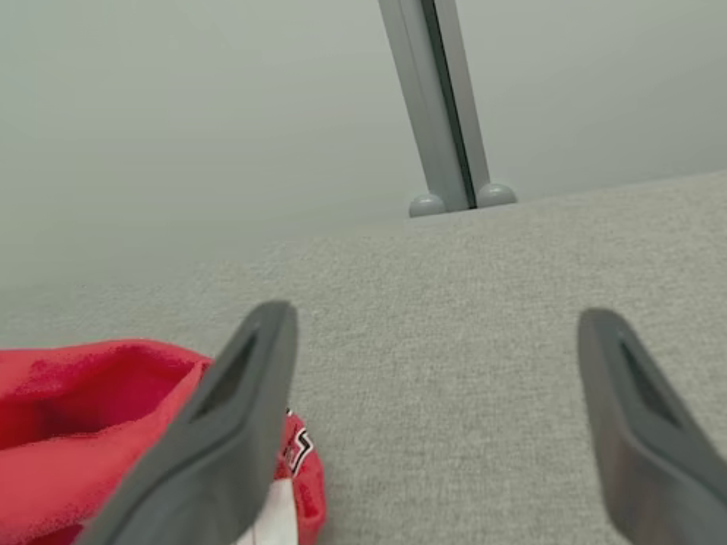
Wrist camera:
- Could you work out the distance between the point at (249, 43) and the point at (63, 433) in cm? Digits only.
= 50.6
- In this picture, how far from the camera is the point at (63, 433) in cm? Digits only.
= 26.0
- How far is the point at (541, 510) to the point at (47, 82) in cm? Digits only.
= 70.5
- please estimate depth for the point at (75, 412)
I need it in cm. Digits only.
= 25.9
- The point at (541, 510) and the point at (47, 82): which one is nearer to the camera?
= point at (541, 510)
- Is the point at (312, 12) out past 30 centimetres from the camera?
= Yes
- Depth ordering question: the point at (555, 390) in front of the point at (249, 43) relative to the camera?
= Yes
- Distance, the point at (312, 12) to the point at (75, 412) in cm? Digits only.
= 49.4
